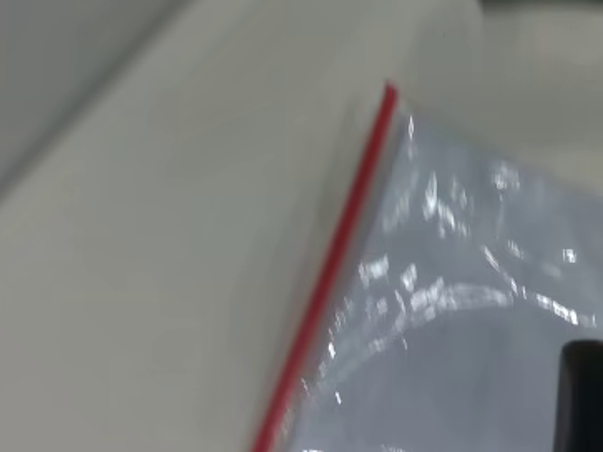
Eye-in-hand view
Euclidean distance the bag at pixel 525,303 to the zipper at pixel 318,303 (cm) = 12
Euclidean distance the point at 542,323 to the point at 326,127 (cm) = 17
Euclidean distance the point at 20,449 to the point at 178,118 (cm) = 19
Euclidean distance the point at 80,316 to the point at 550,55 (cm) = 33
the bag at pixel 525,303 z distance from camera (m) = 0.56
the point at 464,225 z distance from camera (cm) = 57
